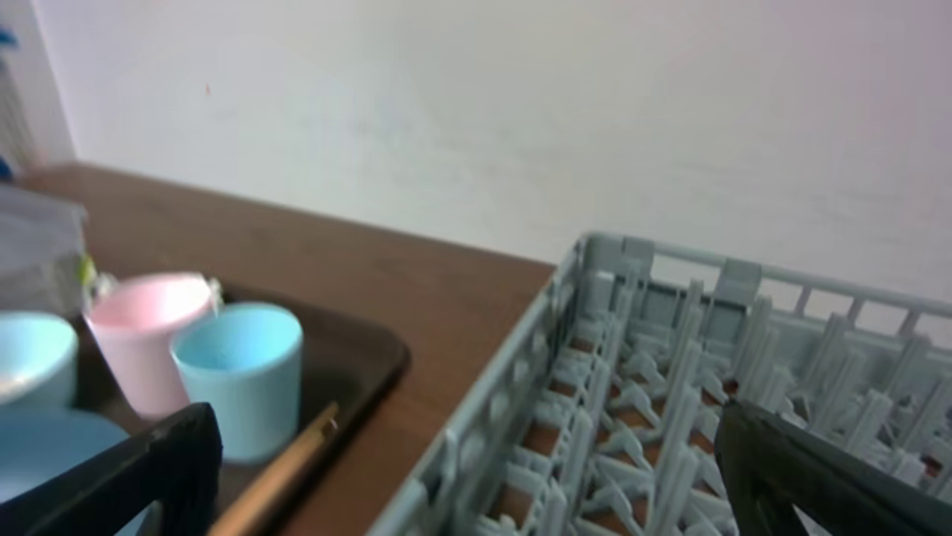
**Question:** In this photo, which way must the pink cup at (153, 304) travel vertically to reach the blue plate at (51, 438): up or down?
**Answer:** down

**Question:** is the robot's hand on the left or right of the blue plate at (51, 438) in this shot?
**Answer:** right

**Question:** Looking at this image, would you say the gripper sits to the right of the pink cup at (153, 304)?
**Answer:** yes

